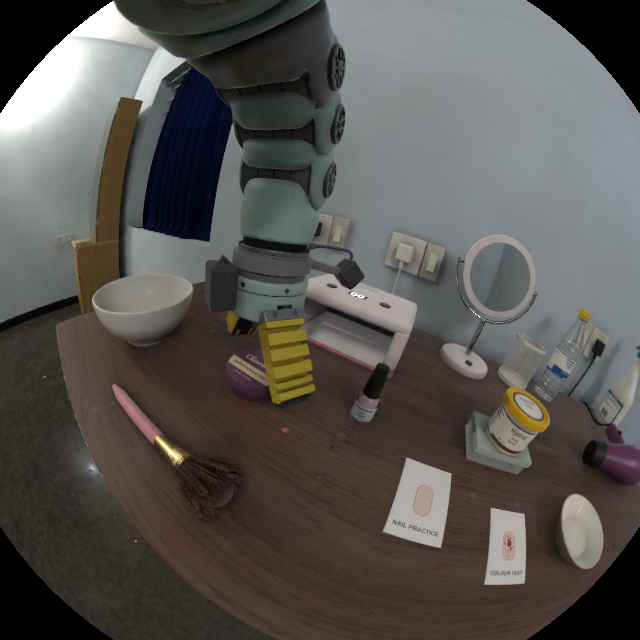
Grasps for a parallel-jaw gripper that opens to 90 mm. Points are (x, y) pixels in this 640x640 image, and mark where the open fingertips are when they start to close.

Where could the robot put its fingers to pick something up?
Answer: [[353, 385], [389, 400]]

